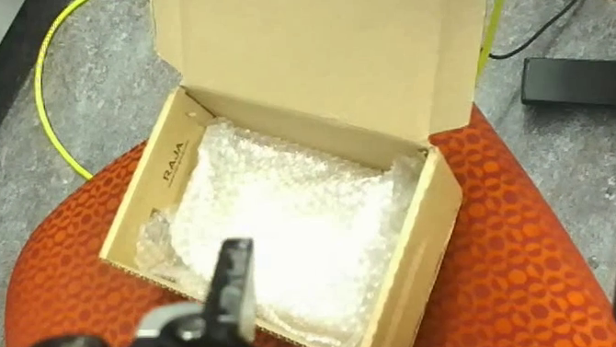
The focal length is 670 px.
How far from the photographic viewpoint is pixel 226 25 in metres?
0.493

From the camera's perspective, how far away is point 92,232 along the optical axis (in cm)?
61.8

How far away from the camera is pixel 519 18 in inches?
43.78

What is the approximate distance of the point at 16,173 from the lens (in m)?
1.288

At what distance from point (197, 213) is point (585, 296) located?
0.992 ft

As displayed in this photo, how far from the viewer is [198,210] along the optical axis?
1.794 ft

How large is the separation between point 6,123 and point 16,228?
220 millimetres

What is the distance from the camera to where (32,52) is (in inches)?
53.62

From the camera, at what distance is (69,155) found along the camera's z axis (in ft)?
4.128

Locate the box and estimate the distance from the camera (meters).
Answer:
[420,260], 0.472 meters

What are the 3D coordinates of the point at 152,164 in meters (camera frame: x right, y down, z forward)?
(-0.124, -0.007, 0.535)

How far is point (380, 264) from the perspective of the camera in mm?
458

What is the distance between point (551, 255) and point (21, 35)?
1.214 metres

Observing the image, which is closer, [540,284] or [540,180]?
[540,284]

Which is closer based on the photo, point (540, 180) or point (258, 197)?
point (258, 197)

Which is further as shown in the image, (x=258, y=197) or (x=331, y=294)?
(x=258, y=197)

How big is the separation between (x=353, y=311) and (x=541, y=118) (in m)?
0.713

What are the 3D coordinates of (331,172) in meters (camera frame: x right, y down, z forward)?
(0.019, -0.001, 0.541)
